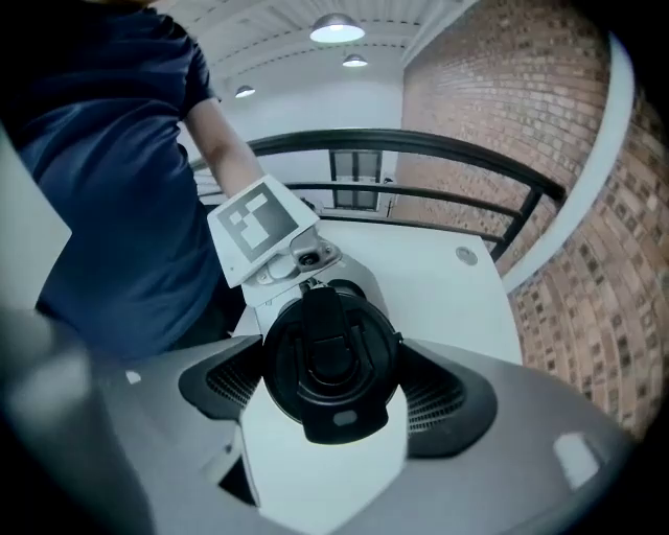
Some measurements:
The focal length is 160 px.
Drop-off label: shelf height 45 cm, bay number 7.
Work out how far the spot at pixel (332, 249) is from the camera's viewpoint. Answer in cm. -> Looks like 15 centimeters.
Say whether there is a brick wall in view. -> Yes, a brick wall is in view.
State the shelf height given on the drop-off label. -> The shelf height on the label is 45 cm.
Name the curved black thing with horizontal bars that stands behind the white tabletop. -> A metal railing.
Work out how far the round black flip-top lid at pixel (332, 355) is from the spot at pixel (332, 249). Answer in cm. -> It's about 10 centimeters.
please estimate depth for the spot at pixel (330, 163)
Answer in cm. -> Maybe 413 centimeters.
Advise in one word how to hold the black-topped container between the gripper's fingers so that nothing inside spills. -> Upright
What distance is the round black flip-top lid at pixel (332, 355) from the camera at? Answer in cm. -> It's about 9 centimeters away.
